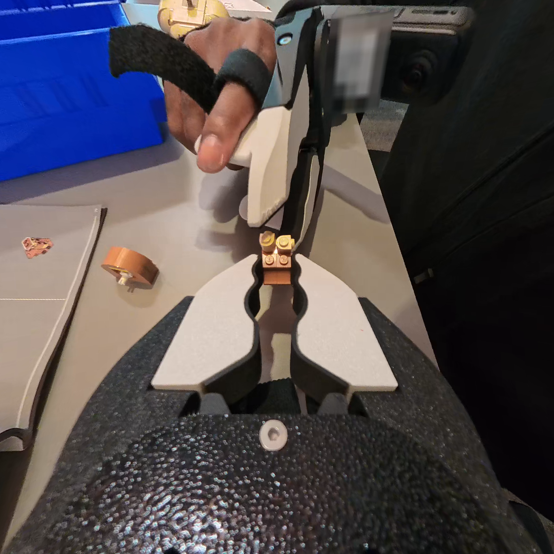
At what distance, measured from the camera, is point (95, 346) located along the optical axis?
18.0 cm

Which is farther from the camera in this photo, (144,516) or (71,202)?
(71,202)

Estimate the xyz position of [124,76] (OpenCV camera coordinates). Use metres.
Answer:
(-0.130, -0.172, 0.199)

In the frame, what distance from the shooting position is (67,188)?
23.6 cm

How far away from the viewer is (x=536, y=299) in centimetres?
14.2

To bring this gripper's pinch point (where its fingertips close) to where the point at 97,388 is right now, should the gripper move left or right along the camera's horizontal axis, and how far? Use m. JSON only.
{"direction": "left", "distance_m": 0.047}

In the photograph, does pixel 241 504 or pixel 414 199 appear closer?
pixel 241 504

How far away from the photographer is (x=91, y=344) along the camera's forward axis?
180 millimetres

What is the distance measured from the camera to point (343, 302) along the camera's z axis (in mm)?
91

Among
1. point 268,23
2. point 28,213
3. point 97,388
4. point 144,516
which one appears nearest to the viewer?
point 144,516

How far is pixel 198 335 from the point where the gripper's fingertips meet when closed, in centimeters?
7.7

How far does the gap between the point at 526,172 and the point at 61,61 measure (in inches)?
13.04

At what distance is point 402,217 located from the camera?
0.820ft

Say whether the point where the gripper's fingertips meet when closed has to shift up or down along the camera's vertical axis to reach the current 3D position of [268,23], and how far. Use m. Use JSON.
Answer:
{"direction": "up", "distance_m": 0.157}

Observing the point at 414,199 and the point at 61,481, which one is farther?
the point at 414,199

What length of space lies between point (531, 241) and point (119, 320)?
0.954ft

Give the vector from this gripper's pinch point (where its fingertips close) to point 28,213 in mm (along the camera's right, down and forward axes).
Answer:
(-234, -49, 76)

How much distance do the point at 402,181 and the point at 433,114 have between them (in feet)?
0.199

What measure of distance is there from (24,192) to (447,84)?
369 mm

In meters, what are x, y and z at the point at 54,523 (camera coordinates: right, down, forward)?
(-0.039, 0.043, 0.041)

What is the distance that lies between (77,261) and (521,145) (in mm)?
340

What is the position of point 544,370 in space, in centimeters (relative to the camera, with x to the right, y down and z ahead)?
(16.7, 5.8, 14.5)

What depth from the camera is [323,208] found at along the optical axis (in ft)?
0.821

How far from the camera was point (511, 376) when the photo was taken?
0.533 feet

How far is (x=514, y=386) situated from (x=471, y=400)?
0.037 meters

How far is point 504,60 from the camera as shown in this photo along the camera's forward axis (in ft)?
0.520

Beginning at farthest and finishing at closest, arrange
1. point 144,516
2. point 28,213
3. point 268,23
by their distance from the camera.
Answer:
point 28,213 → point 268,23 → point 144,516
